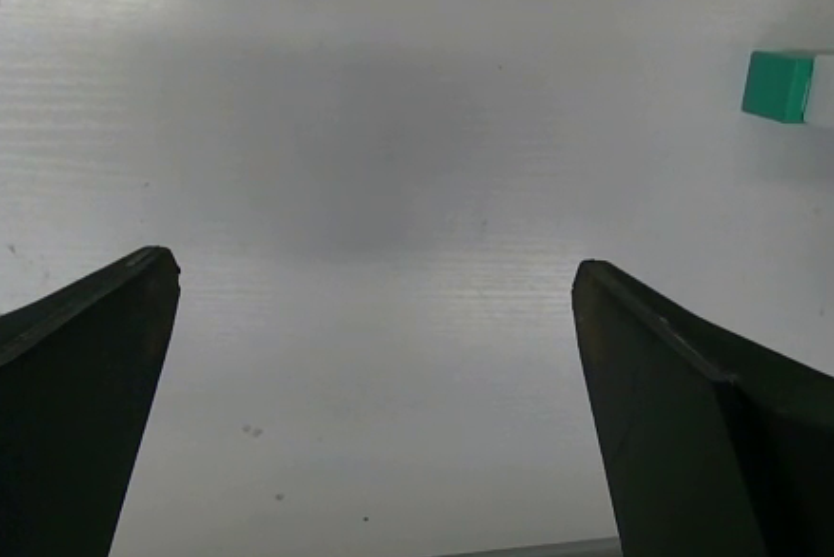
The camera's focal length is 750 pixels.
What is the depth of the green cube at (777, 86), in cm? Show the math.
Actual span ≈ 3.0 cm
Edges: (772, 118), (783, 53)
Apparent span = sqrt((783 - 772)^2 + (118 - 53)^2) = 66 px
Depth = focal length * actual span / apparent span = 750 * 3.0 / 66 = 34.1 cm
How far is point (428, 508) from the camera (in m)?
0.380
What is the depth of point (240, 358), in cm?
33.2
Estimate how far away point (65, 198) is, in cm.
29.5
